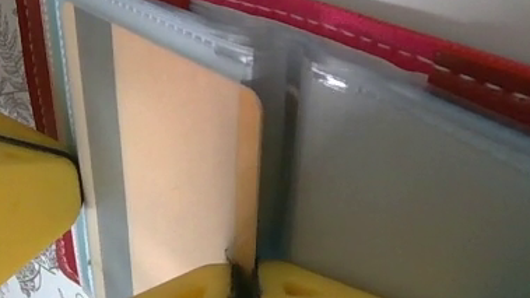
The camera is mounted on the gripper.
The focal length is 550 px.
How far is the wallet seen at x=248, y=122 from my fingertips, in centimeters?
About 3.2cm.
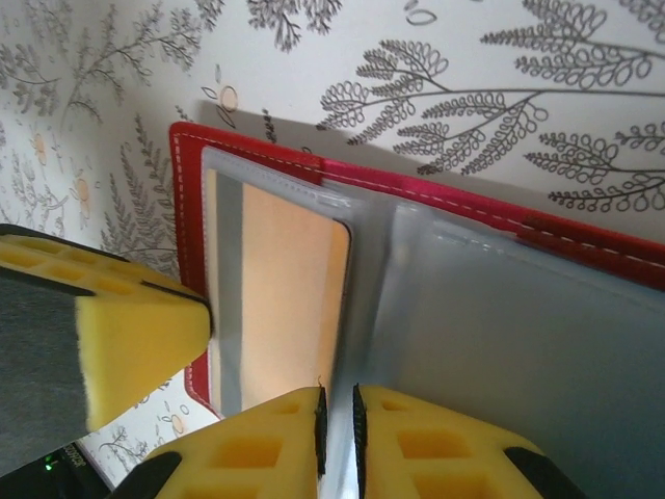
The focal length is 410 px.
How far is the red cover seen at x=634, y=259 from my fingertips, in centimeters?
About 6.4cm.
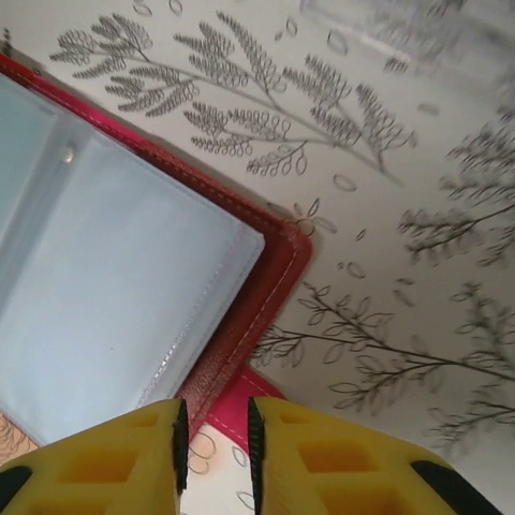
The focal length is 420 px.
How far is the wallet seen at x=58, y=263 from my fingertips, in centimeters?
About 6.7cm.
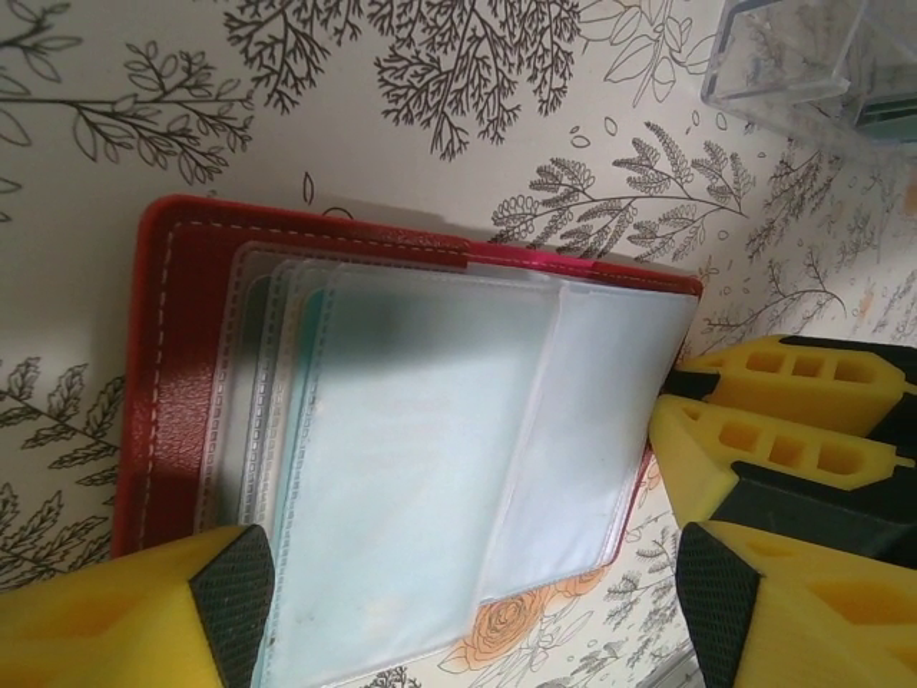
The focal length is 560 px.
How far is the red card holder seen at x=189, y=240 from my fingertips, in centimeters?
About 6.6cm.
